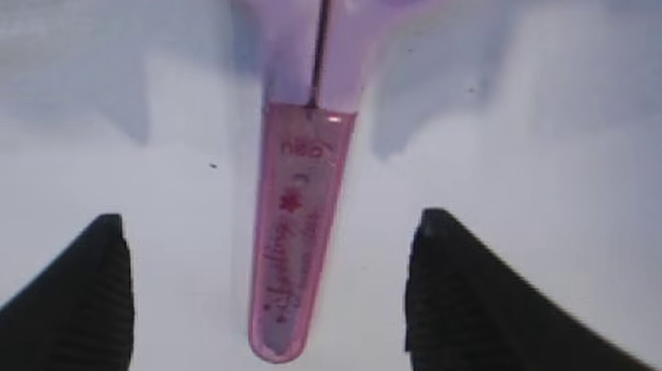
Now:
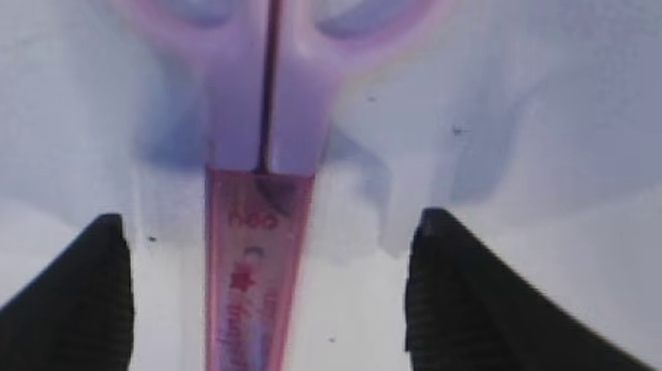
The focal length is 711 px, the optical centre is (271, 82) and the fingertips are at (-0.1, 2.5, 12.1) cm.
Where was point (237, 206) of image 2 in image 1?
[289, 136]
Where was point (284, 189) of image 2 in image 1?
[330, 123]
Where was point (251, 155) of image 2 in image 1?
[304, 92]
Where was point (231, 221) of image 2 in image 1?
[283, 149]
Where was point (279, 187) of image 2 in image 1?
[326, 122]
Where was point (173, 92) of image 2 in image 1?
[240, 35]
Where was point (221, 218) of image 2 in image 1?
[274, 146]
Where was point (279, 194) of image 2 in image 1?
[325, 128]
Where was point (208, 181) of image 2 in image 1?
[265, 114]
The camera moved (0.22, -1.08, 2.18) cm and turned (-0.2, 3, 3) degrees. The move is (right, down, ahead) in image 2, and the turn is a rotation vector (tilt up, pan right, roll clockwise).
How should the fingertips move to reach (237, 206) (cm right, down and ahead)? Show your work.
In image 1: (289, 136)
Lens distortion: small
Corrected for the turn = (289, 136) rotated by (0.2, -3, -3) degrees = (255, 133)
Shift in y = 133 - 206 = -73 px
Pixels from centre = 133 - 82 = 51 px
Depth = (focal length * move down - pixels from centre * move ahead) / shift = (711 * (-1.08) - 51 * 2.18) / (-73) = (-767.88 - 111.18) / (-73) = -879.06 / (-73) = 12.0 cm
Right of the camera = (x - centre x) * depth / focal length = (237 - 271) * 12.0 / 711 = -0.6 cm
Down from the camera = (y - centre y) * depth / focal length = (206 - 82) * 12.0 / 711 = 2.1 cm
Offset = (right, down, depth) - fingertips = (-0.6, 2.1, 12.0) - (-0.1, 2.5, 12.1) = (-0.5, -0.4, -0.1) cm
Is that point where the fingertips would close? yes
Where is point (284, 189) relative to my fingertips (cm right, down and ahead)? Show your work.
In image 1: (330, 123)
Lens distortion: small
Corrected for the turn = (330, 123) rotated by (0.2, -3, -3) degrees = (295, 118)
Shift in y = 118 - 189 = -71 px
Pixels from centre = 118 - 82 = 36 px
Depth = (focal length * move down - pixels from centre * move ahead) / shift = (711 * (-1.08) - 36 * 2.18) / (-71) = (-767.88 - 78.48) / (-71) = -846.36 / (-71) = 11.9 cm
Right of the camera = (x - centre x) * depth / focal length = (284 - 271) * 11.9 / 711 = 0.2 cm
Down from the camera = (y - centre y) * depth / focal length = (189 - 82) * 11.9 / 711 = 1.8 cm
Offset = (right, down, depth) - fingertips = (0.2, 1.8, 11.9) - (-0.1, 2.5, 12.1) = (0.3, -0.7, -0.2) cm
Is that point where the fingertips would close? yes
